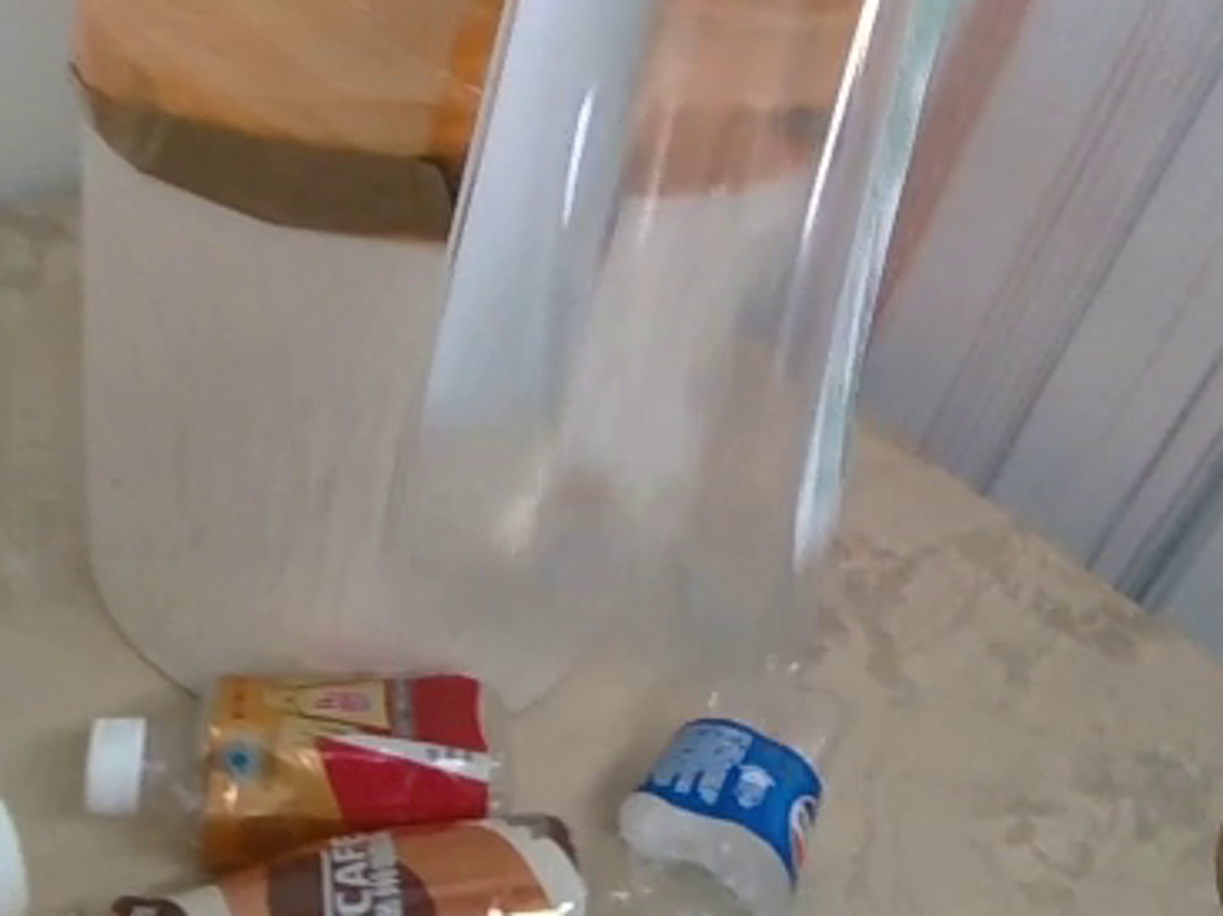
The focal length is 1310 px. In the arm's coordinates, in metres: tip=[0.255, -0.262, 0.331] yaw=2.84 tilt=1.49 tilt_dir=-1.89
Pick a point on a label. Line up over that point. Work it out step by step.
Label: pixel (723, 770)
Spot straight below the gripper: below the image
Gap right in the image ≈ 0.128 m
Gap up in the image ≈ 0.253 m
Image right, in the arm's axes = (cos(yaw), sin(yaw)) = (cos(2.84), sin(2.84)) = (-0.955, 0.297)
Image up, in the arm's axes = (-sin(yaw), cos(yaw)) = (-0.297, -0.955)
Move = gap right * image right + gap up * image up = 0.128 * (-0.955, 0.297) + 0.253 * (-0.297, -0.955) = (-0.197, -0.204) m
Goal = tip + move = (0.255, -0.262) + (-0.197, -0.204) = (0.058, -0.466) m
Length of the move = sqrt((-0.197)^2 + (-0.204)^2) = 0.284 m
Already lined up (within 0.02 m)? 0.284 >= 0.02, so no
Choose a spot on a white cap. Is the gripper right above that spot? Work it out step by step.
White cap: pixel (115, 760)
Spot straight below the gripper: below the image
Gap right in the image ≈ -0.073 m
Gap up in the image ≈ 0.216 m
Image right, in the arm's axes = (cos(yaw), sin(yaw)) = (cos(2.84), sin(2.84)) = (-0.955, 0.297)
Image up, in the arm's axes = (-sin(yaw), cos(yaw)) = (-0.297, -0.955)
Move = gap right * image right + gap up * image up = -0.073 * (-0.955, 0.297) + 0.216 * (-0.297, -0.955) = (0.006, -0.228) m
Goal = tip + move = (0.255, -0.262) + (0.006, -0.228) = (0.261, -0.490) m
Length of the move = sqrt(0.006^2 + (-0.228)^2) = 0.228 m
Lined up (within 0.02 m)? 0.228 >= 0.02, so no
